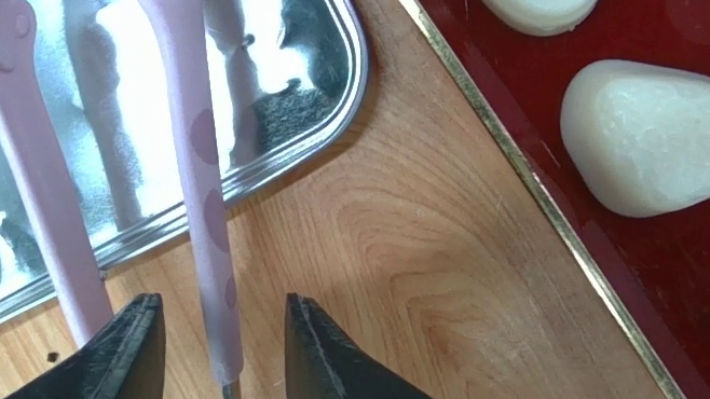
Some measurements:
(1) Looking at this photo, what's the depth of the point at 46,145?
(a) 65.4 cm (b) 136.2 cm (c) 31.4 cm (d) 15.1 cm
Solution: (d)
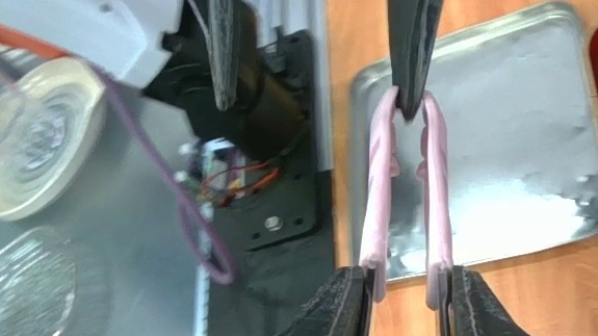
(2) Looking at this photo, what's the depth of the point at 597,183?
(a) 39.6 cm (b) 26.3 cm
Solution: (a)
